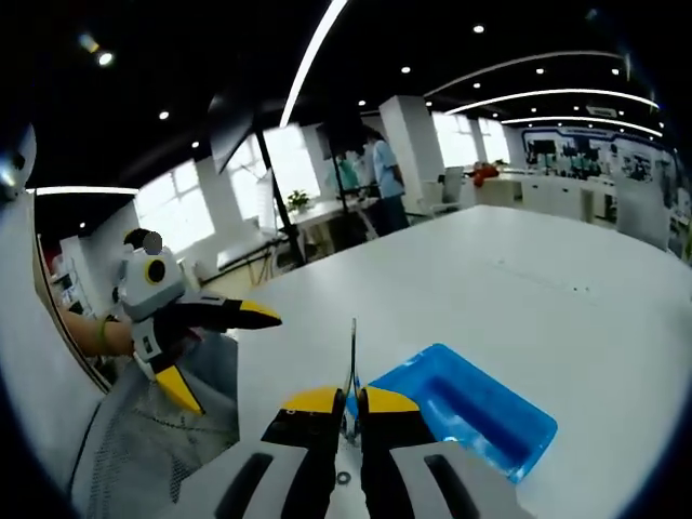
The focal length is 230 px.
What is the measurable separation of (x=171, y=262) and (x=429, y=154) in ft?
13.257

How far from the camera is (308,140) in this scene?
12.291 ft

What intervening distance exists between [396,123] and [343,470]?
4127mm

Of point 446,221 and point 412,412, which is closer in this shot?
point 412,412

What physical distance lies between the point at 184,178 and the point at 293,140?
86.00 inches

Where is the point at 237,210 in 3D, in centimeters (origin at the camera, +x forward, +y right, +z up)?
(365.2, -201.2, 119.8)

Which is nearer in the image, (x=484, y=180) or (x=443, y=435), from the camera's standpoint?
(x=443, y=435)

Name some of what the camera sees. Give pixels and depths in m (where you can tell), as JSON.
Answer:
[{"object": "tweezers", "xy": [351, 357]}, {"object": "container", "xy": [466, 406], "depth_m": 0.190}]

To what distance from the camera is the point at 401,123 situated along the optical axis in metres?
3.030

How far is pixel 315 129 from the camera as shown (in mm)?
3718

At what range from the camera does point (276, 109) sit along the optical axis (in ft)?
9.883

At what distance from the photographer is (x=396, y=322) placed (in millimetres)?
371

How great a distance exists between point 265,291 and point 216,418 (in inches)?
17.84

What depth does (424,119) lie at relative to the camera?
3063mm

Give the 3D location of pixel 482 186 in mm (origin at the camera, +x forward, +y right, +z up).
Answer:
(2302, 1651, 1111)

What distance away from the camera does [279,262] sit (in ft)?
6.887

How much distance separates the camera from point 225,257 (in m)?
0.771

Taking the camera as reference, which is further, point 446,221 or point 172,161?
point 172,161
